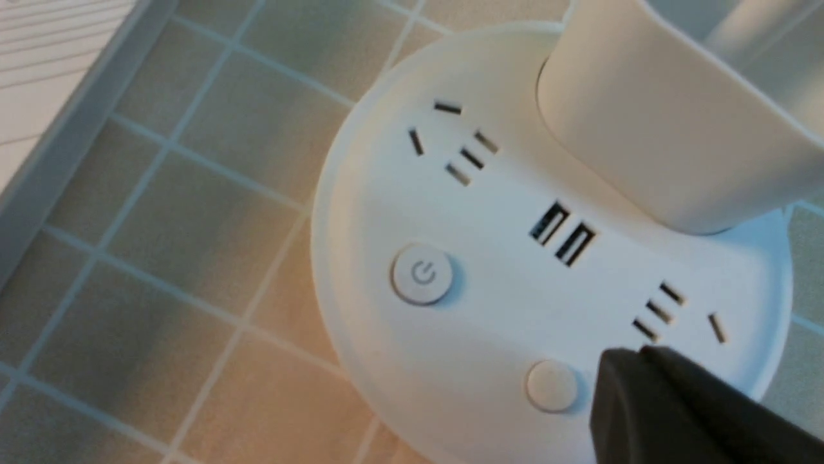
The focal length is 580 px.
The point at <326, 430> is 0 millimetres above the countertop.
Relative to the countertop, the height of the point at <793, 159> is 75 millimetres.
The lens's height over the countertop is 174 millimetres.
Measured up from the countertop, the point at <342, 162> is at 25 millimetres.
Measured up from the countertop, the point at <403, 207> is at 28 millimetres.
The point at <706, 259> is 28 millimetres above the countertop.
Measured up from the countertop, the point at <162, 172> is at 0 millimetres.
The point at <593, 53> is 63 millimetres above the countertop.
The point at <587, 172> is 29 millimetres above the countertop.
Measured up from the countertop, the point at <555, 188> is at 28 millimetres.
